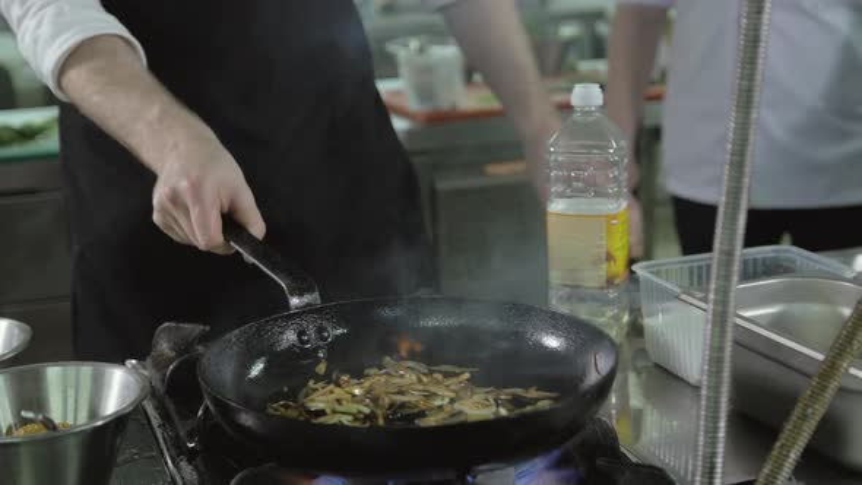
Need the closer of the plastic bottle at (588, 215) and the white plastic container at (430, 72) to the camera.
plastic bottle

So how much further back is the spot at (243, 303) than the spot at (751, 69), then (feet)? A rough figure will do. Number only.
3

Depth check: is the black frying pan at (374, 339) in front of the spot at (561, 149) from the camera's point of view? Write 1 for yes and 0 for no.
1

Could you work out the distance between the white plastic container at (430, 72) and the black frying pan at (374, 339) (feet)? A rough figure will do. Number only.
5

